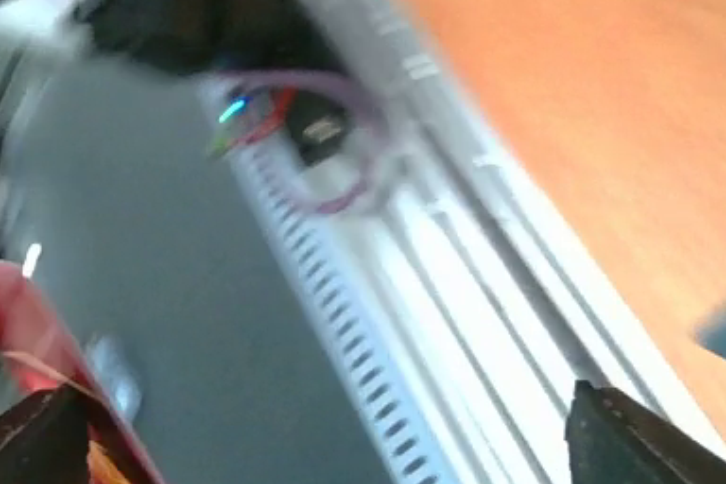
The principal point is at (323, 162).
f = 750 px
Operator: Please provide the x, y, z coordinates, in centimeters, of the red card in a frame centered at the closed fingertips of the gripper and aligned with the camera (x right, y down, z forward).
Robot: [-4.7, -1.4, 1.2]
